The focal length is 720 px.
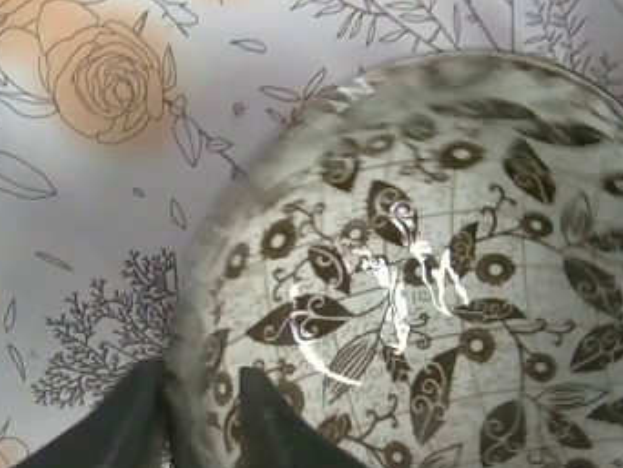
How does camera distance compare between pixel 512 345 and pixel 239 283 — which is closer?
pixel 239 283

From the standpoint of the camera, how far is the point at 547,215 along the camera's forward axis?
0.575ft

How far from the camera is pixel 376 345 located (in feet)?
0.613

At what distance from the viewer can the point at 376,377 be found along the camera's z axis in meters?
0.187

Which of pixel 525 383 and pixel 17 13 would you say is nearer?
pixel 17 13

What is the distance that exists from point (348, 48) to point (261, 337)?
2.92 inches

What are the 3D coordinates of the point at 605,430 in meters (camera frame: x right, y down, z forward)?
(0.067, 0.045, 0.171)

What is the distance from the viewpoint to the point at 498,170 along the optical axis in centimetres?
17.2

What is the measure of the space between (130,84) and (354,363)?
0.290 feet

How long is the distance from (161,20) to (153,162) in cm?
3.2

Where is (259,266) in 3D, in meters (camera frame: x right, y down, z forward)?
(-0.012, 0.008, 0.167)

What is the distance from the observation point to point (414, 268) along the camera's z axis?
0.610 ft

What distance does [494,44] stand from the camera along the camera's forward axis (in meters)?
0.198

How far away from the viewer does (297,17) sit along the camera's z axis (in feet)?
0.579

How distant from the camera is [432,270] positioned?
7.35 inches

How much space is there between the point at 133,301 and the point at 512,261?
94mm

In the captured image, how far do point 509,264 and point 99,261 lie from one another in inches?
3.96

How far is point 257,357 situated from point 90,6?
89 mm

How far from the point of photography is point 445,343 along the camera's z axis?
0.622 ft

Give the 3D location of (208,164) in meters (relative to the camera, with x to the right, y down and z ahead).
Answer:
(-0.025, -0.017, 0.174)

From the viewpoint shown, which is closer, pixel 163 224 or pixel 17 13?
pixel 17 13
